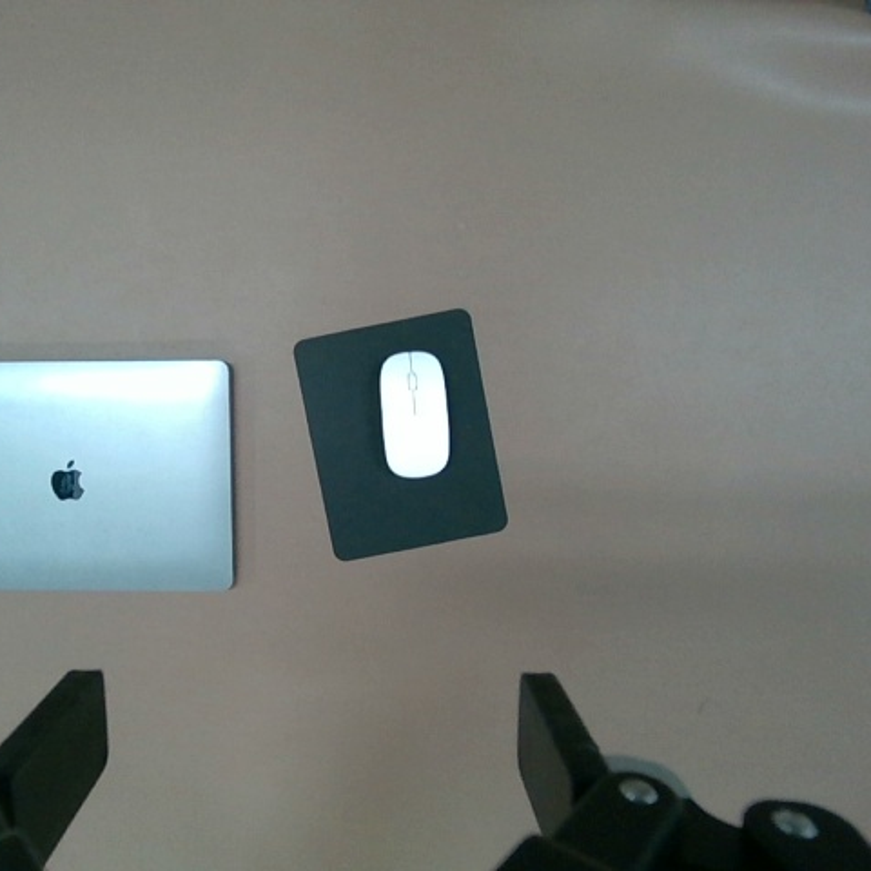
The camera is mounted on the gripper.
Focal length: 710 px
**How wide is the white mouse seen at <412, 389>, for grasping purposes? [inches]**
Approx. 2.3in

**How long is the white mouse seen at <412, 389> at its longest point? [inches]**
Approx. 4.5in

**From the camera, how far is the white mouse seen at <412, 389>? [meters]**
Approx. 0.633m

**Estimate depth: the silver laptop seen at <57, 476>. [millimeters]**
Approx. 644mm

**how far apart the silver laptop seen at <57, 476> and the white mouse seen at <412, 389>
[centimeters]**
Approx. 33.5cm

